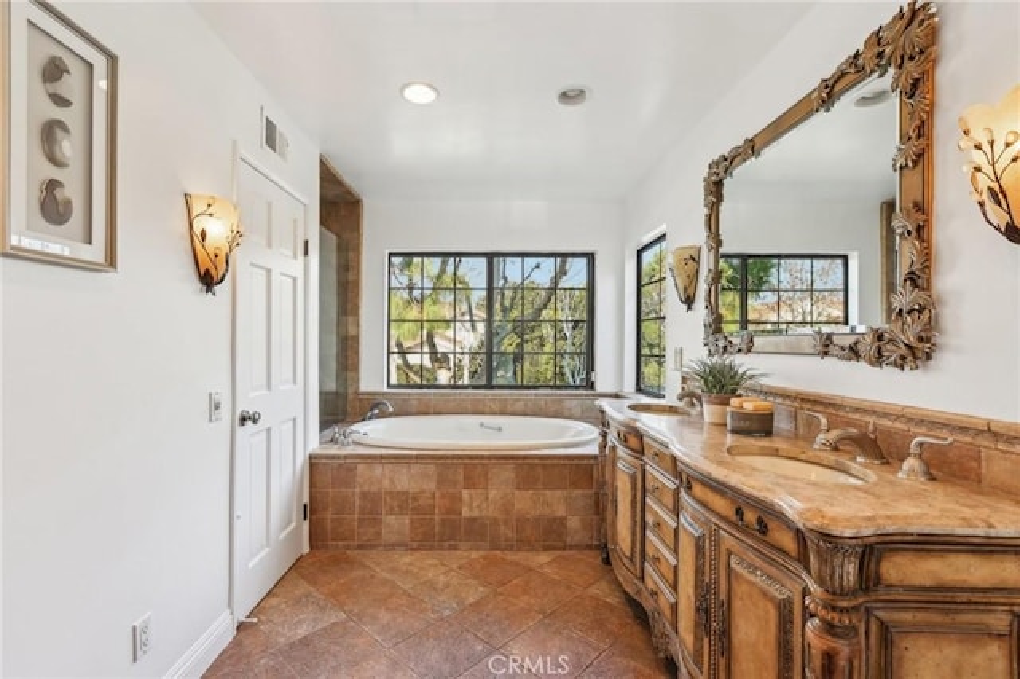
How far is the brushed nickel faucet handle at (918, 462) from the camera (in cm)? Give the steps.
Edge pixels: (899, 475), (954, 438)
Physical span ~ 15.9 cm
Apparent span = sqrt((954 - 899)**2 + (475 - 438)**2) = 66 px
Focal length ~ 450 px
Distance from the camera = focal length * physical span / apparent span = 450 * 15.9 / 66 = 108.4 cm
